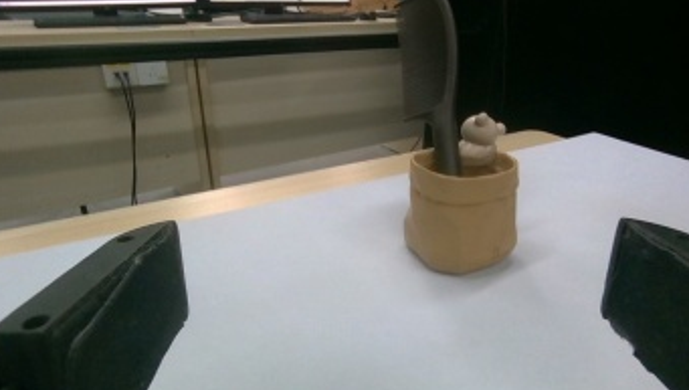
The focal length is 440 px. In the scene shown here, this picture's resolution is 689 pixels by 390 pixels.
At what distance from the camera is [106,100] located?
4.057 ft

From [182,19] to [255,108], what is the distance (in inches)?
14.60

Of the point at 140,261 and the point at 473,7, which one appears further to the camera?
the point at 473,7

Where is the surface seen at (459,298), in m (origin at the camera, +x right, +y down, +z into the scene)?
(0.078, 0.070, 0.293)

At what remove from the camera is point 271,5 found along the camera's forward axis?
1649 mm

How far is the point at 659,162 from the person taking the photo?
20.93 inches

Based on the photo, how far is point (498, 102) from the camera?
1.40 m

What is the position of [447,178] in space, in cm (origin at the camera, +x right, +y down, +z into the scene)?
(6.7, -1.0, 28.5)

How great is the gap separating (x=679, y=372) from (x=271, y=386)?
0.638ft

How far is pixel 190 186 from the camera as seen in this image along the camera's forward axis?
1473 mm

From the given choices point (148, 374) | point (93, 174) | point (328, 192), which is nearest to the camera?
point (148, 374)

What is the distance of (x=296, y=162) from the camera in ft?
5.44

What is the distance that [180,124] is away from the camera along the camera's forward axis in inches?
54.16

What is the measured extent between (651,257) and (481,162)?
260 mm

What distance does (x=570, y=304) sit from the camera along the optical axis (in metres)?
0.29

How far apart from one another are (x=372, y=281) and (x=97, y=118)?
1.21 m

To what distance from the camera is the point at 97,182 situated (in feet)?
4.30

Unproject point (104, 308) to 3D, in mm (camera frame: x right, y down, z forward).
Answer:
(-36, 17, 65)

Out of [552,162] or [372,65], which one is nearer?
[552,162]

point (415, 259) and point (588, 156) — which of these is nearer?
point (415, 259)

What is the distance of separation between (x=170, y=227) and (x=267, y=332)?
18.8cm

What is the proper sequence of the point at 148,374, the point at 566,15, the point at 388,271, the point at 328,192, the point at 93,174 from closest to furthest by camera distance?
the point at 148,374 < the point at 388,271 < the point at 328,192 < the point at 566,15 < the point at 93,174

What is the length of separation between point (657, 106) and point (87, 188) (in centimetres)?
150.8
